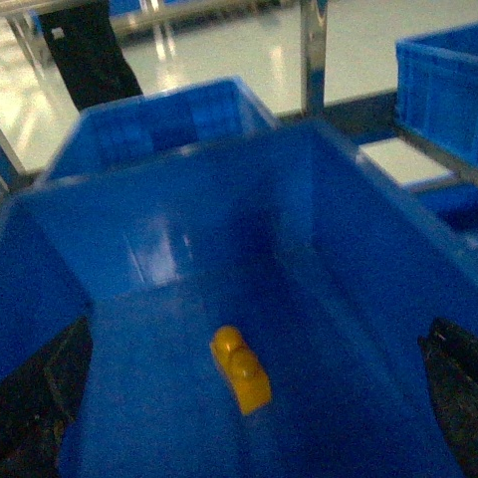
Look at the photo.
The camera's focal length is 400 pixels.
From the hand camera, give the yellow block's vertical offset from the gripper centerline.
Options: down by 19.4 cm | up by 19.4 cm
down by 19.4 cm
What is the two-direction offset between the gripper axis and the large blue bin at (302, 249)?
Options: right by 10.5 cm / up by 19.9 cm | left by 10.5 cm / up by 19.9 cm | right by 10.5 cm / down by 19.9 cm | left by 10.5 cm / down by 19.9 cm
right by 10.5 cm / down by 19.9 cm
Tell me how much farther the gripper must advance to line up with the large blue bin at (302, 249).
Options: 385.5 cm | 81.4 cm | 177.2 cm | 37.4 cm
37.4 cm
